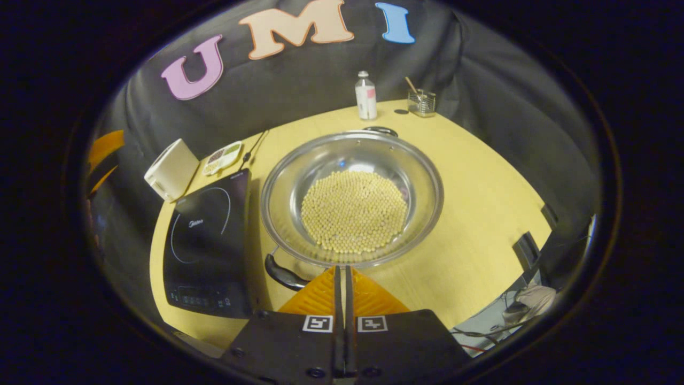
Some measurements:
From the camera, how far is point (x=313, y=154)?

~12.6 in

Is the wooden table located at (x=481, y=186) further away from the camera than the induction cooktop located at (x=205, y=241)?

yes

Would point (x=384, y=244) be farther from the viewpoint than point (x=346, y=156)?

no

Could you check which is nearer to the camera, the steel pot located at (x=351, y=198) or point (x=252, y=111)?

the steel pot located at (x=351, y=198)

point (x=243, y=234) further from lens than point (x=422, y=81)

no

